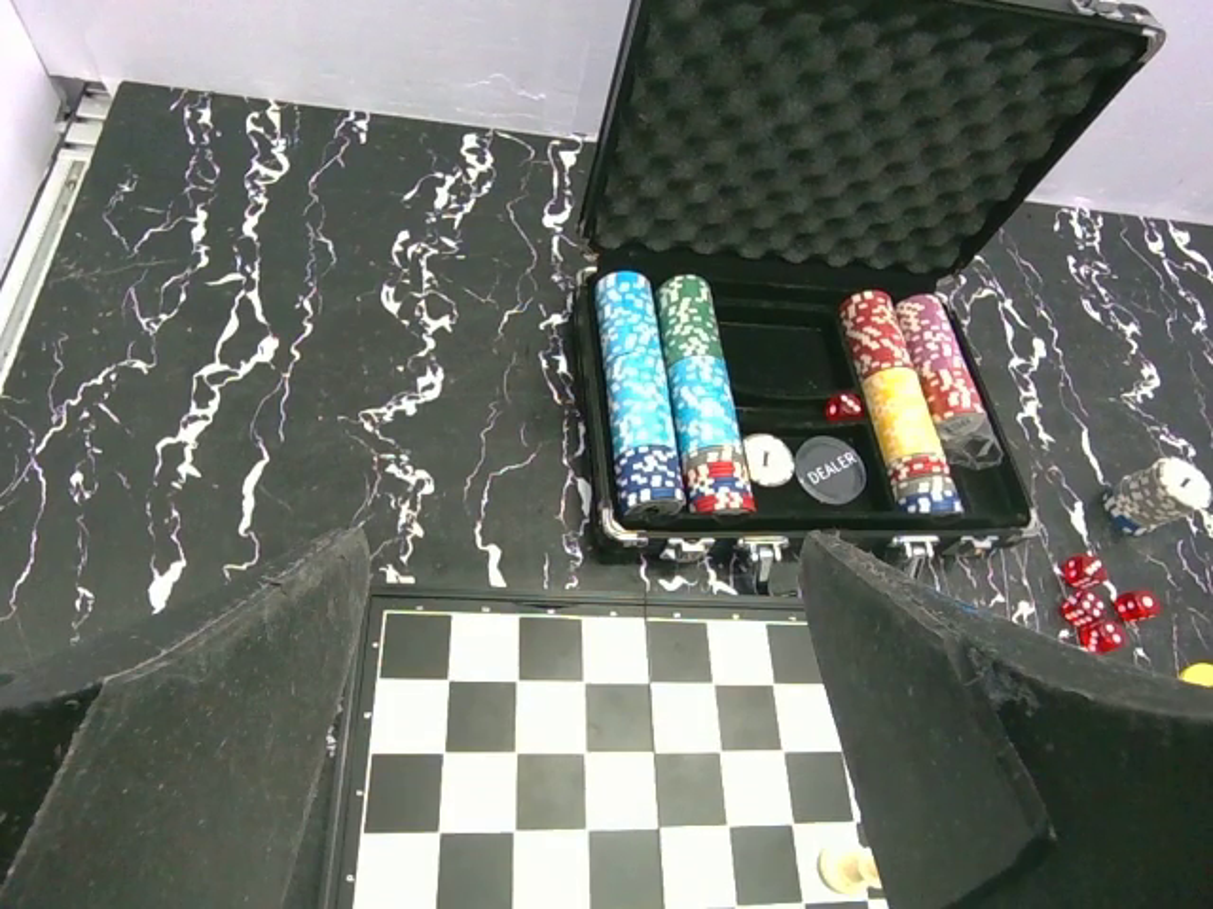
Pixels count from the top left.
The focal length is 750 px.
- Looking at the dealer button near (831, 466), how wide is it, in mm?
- Best guess: 51 millimetres.
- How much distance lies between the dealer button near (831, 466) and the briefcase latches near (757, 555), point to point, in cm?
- 10.5 centimetres
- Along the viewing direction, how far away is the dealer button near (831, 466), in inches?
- The dealer button near (831, 466) sits about 19.9 inches away.
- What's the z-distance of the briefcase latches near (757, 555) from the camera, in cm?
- Maybe 44.1 centimetres.
